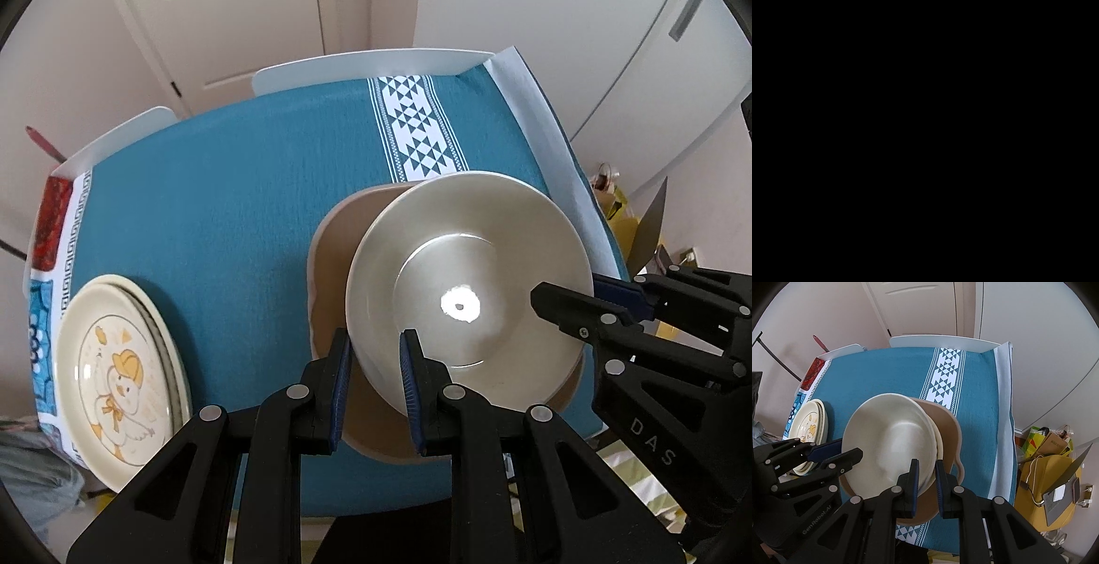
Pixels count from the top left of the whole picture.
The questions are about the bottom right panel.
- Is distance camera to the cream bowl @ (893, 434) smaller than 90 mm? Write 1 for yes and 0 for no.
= 0
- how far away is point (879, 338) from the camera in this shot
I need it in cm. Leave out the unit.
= 104.7
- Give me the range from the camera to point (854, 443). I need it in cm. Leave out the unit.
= 14.8
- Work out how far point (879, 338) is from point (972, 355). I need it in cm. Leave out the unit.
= 125.0
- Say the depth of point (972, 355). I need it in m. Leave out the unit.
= 0.236
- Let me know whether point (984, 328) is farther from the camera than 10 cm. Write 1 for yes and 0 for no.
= 1
